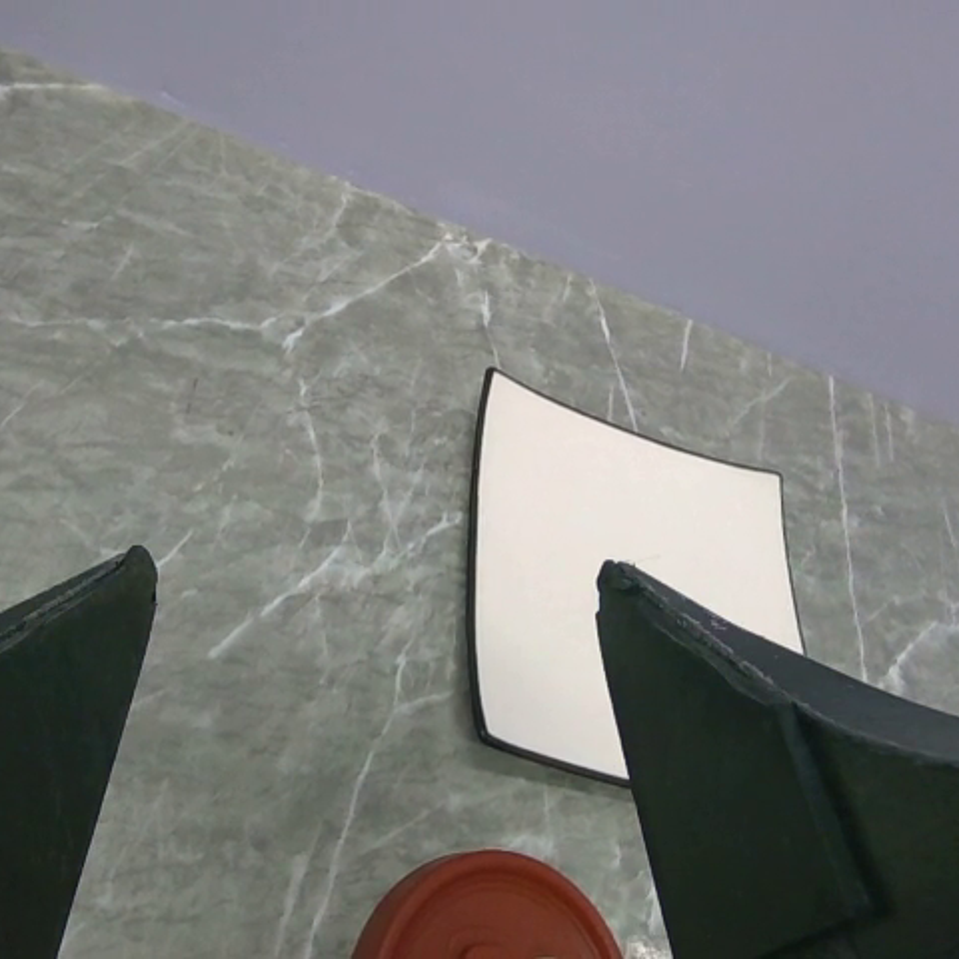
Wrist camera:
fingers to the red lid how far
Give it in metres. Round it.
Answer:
0.21 metres
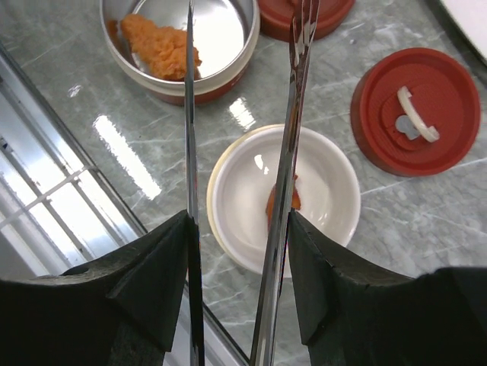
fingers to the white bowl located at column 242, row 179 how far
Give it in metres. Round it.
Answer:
0.10 metres
